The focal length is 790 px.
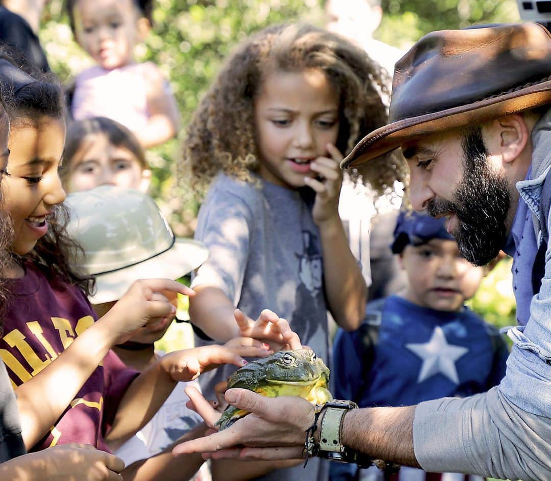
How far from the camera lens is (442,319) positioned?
448 centimetres

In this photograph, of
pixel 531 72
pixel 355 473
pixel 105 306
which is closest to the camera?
pixel 531 72

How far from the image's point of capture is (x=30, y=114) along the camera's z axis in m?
2.46

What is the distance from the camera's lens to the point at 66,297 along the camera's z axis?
271 cm

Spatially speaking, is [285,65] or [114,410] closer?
[114,410]

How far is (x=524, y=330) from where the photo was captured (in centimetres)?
248

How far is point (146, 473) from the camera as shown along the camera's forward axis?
109 inches

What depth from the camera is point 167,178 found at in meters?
9.62

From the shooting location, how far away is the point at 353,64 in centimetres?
384

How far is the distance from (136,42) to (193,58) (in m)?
3.93

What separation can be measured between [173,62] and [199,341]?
6.99 metres

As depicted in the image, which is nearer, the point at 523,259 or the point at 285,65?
the point at 523,259

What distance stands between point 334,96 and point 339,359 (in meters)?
1.46

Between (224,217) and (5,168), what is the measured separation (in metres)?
1.35

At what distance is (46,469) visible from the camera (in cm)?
206

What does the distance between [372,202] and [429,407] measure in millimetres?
2016

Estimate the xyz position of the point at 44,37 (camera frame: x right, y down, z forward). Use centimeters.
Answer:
(-270, -237, 922)

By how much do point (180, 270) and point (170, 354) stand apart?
392 mm

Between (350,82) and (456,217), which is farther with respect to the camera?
(350,82)

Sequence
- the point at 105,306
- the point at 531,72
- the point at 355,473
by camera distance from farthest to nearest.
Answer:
the point at 355,473 > the point at 105,306 > the point at 531,72

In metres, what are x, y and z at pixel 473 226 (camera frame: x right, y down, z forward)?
(0.71, -0.05, 2.84)

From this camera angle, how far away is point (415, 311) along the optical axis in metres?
4.50

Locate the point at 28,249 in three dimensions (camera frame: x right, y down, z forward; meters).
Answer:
(-0.79, 0.03, 2.53)
